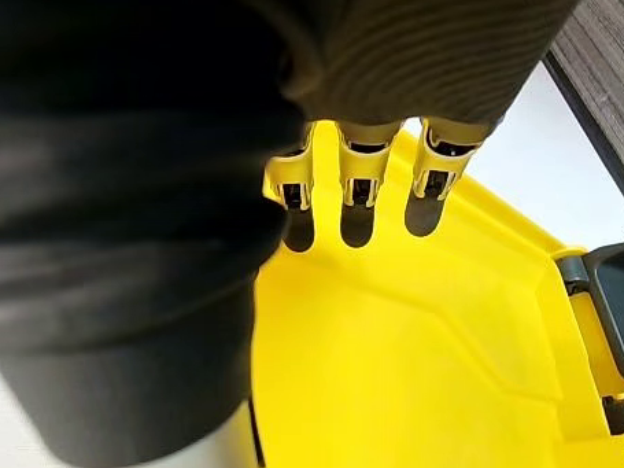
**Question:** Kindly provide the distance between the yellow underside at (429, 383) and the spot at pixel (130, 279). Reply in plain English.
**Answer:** That's roughly 22.0cm.

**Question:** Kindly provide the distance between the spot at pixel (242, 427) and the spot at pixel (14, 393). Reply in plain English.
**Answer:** That's roughly 3.1cm.

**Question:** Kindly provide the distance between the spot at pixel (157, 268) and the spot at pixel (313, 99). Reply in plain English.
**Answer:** That's roughly 4.2cm.

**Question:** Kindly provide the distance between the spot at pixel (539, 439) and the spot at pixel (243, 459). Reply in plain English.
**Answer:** That's roughly 26.5cm.

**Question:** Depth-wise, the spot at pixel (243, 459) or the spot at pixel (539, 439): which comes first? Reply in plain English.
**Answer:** Going with the spot at pixel (243, 459).

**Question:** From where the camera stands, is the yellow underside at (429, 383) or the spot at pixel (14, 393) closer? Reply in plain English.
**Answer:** The spot at pixel (14, 393) is nearer.

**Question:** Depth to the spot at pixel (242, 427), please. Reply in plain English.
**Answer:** Somewhere near 6.5cm.

